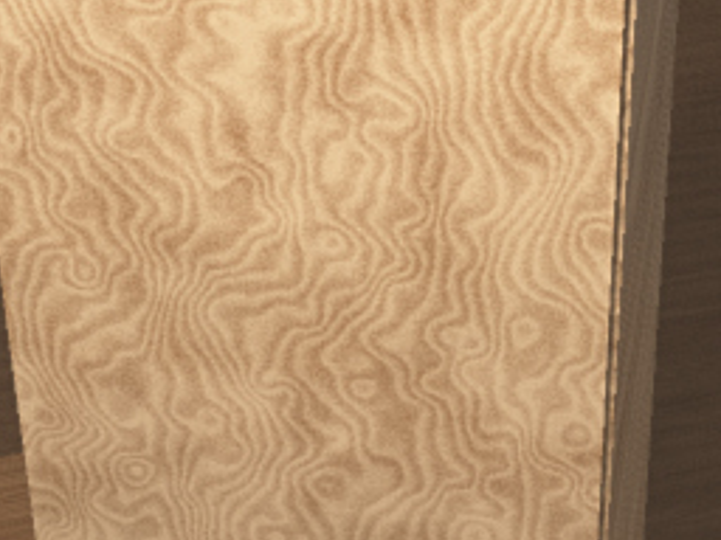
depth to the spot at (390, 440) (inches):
36.7
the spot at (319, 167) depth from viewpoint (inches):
34.1
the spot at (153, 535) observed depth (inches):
38.8
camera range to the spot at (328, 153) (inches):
33.9
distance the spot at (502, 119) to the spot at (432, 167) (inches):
1.4
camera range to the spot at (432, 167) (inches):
33.8
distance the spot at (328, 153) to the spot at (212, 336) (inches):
4.0
